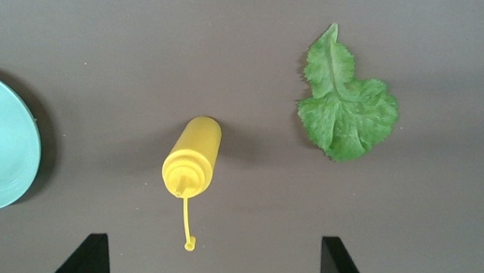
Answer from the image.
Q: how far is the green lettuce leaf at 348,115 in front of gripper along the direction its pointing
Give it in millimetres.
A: Estimated 297 millimetres.
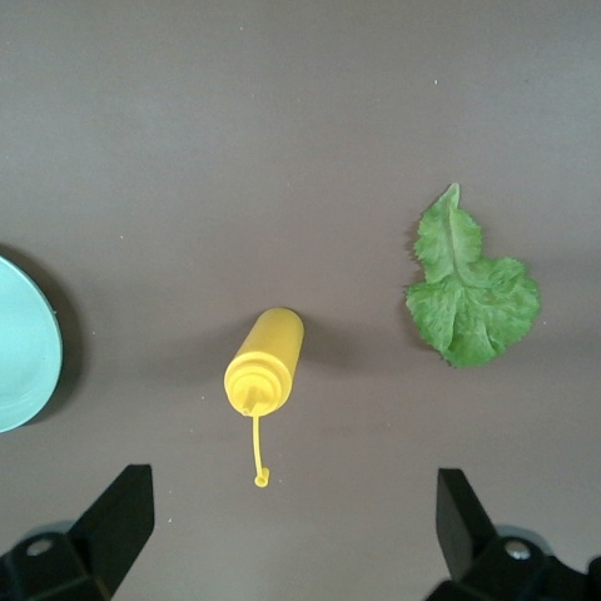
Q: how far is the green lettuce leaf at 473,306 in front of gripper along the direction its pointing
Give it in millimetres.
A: Estimated 296 millimetres.
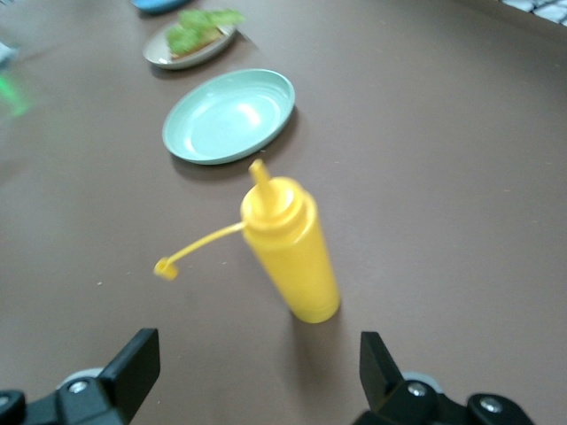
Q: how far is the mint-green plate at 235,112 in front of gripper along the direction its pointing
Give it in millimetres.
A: Estimated 379 millimetres.
